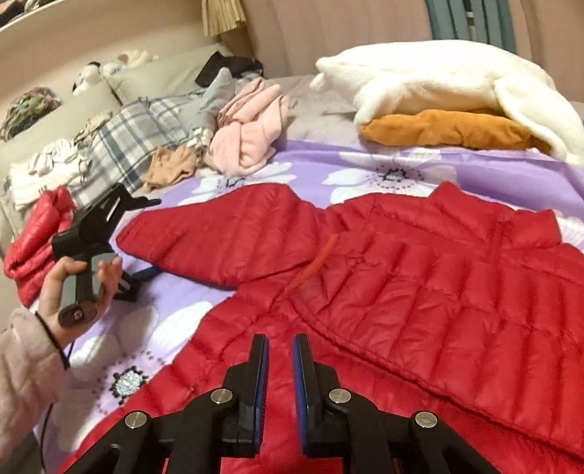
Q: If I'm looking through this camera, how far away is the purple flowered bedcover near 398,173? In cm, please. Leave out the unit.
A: 47.9
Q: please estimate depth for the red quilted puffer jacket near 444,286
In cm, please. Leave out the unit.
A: 20.7
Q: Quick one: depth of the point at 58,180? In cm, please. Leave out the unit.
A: 61.5
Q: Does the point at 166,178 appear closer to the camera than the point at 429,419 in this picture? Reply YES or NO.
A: NO
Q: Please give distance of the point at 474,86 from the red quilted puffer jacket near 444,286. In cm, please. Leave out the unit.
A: 39.0
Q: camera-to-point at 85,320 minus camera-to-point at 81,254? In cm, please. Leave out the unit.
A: -6.0
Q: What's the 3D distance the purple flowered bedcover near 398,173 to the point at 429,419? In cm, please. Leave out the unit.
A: 47.9
